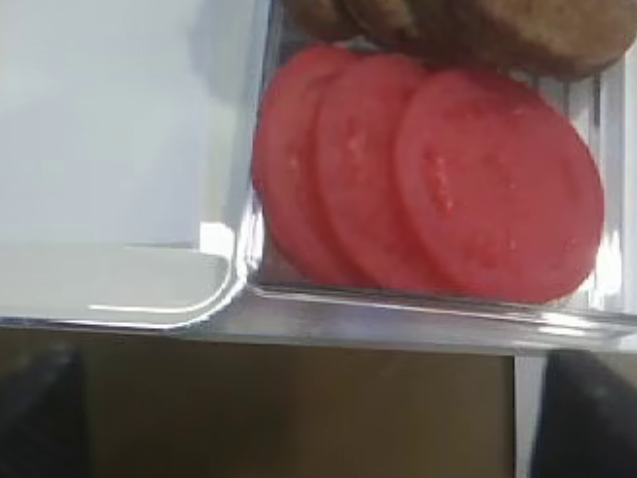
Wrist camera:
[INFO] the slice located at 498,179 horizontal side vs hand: right
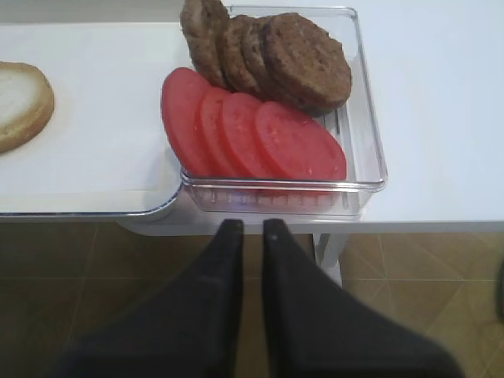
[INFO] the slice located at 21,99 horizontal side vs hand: left
